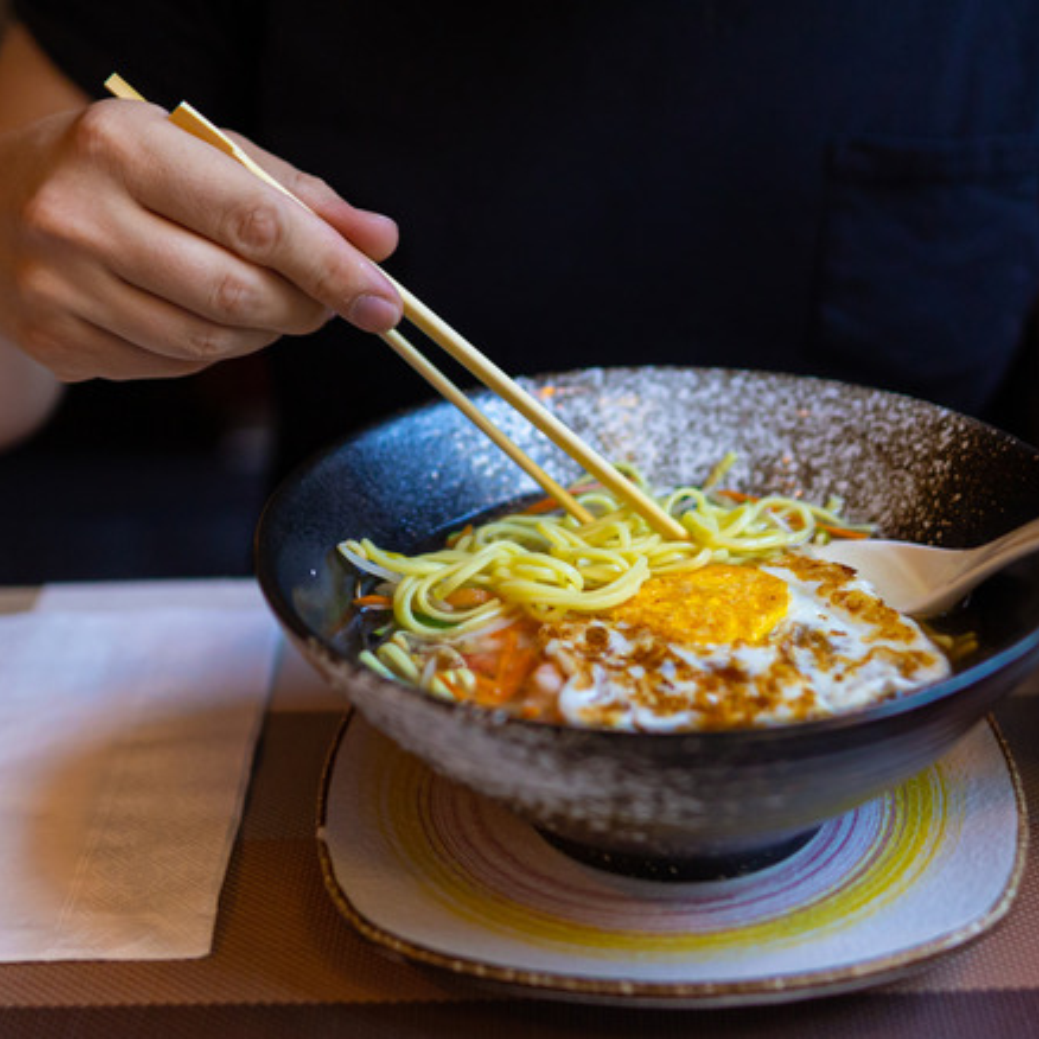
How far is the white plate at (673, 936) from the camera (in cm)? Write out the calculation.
Opposite edges: (316, 857), (1026, 861)
Physical span ≈ 15.9 cm
Span in the image = √((1026 − 316)² + (861 − 857)²) = 710 px
Focal length ≈ 1940 px
Depth = focal length × physical span ÷ span in the image = 1940 × 15.9 ÷ 710 = 43.4 cm
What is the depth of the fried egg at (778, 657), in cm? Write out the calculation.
Opposite edges: (533, 691), (922, 628)
Physical span ≈ 9.3 cm
Span in the image = √((922 − 533)² + (691 − 628)²) = 394 px
Depth = focal length × physical span ÷ span in the image = 1940 × 9.3 ÷ 394 = 45.8 cm
